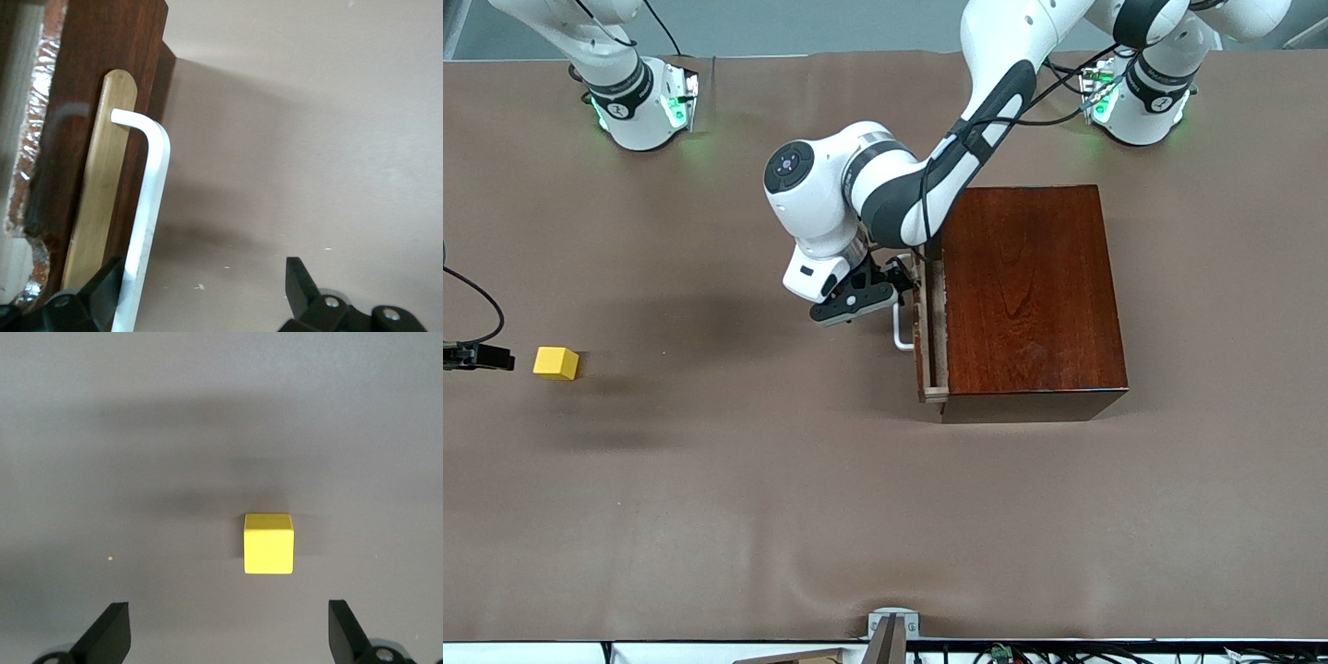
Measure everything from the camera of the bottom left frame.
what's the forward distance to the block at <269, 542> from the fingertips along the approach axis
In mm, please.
174 millimeters
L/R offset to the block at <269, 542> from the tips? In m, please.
0.030 meters right
